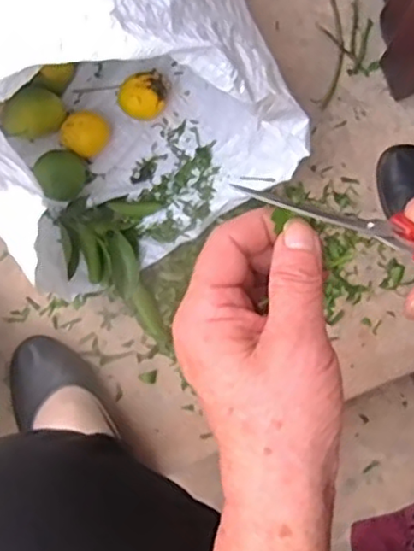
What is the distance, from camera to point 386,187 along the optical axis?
0.722m

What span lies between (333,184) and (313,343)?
0.531 metres

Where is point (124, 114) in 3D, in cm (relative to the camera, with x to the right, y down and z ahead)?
(-9.9, -19.6, 75.9)

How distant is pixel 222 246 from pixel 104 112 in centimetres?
54.5

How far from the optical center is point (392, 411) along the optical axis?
829 millimetres

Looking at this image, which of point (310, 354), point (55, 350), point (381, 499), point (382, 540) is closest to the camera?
point (310, 354)

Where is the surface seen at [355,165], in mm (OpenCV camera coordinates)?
(178, -133, 754)

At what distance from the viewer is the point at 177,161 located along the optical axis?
0.753 metres

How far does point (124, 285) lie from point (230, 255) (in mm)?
461

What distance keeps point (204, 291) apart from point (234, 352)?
0.029 meters

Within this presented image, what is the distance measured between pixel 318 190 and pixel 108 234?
25.3 cm

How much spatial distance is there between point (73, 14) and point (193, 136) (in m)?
0.303

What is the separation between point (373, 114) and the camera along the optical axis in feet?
2.501

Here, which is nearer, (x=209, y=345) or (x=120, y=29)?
(x=209, y=345)

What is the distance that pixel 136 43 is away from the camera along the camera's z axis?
0.472m

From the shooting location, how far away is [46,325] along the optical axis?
0.740 metres

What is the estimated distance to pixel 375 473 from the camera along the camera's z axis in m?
0.815

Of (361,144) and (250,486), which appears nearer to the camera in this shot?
(250,486)

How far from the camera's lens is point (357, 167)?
0.755 meters

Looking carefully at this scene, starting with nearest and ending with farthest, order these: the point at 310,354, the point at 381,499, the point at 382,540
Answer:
the point at 310,354 < the point at 382,540 < the point at 381,499

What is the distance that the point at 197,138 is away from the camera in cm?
75.2

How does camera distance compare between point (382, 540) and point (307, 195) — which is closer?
point (382, 540)

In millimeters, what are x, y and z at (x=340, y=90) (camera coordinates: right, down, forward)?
(163, -228, 767)
